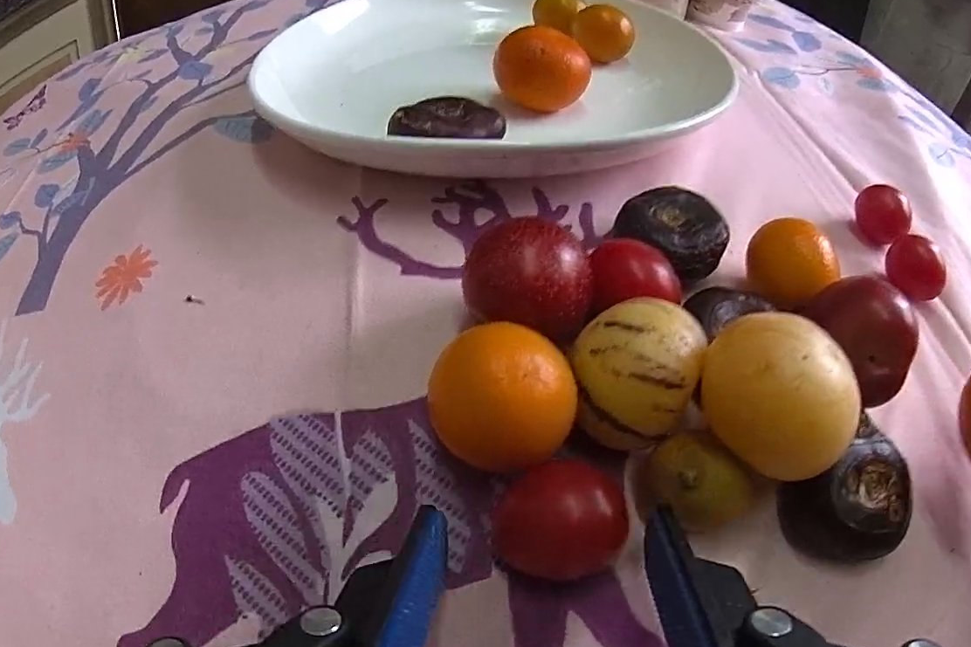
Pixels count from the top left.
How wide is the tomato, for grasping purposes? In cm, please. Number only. 3.2
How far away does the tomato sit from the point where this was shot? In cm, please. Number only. 11.6
